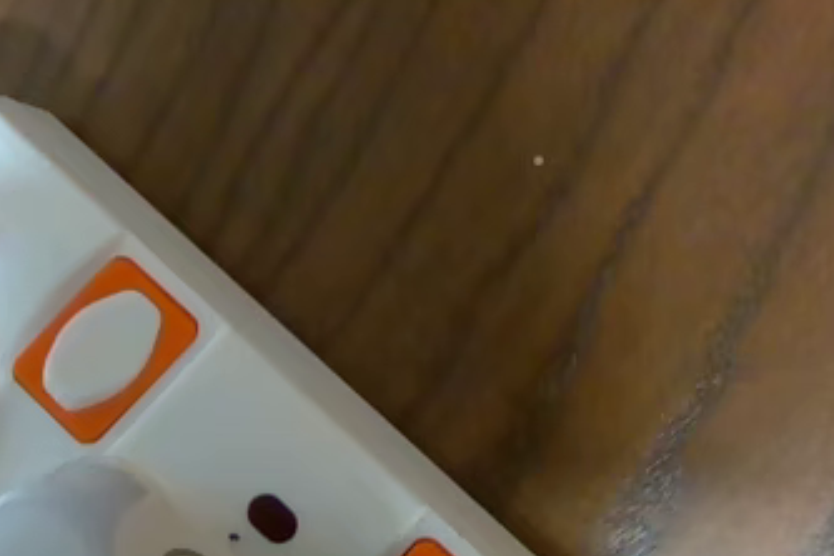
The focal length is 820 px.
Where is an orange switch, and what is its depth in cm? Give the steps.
Location: (121, 329)
Edges: (48, 410), (162, 290)
Size in pixels = √((162 - 48)² + (410 - 290)²) = 166 px
Real size ≈ 2.2 cm
Depth = focal length × real size / size in pixels = 820 × 2.2 / 166 = 10.9 cm
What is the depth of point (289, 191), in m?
0.121
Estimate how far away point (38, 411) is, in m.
0.106
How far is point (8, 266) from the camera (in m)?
0.107
